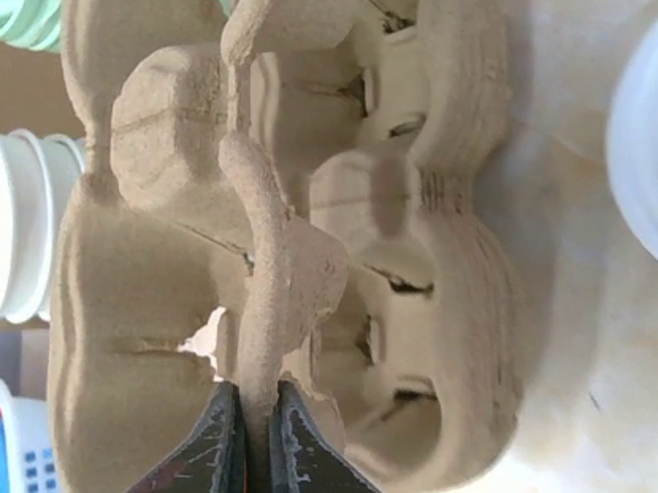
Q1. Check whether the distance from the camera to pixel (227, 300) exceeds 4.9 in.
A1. yes

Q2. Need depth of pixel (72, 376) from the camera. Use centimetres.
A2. roughly 18.1 cm

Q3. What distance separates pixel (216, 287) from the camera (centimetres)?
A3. roughly 19.7 cm

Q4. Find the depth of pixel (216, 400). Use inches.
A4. roughly 5.0 in

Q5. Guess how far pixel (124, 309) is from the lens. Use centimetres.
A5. roughly 18.7 cm

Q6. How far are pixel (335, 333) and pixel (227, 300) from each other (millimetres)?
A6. roughly 107 mm

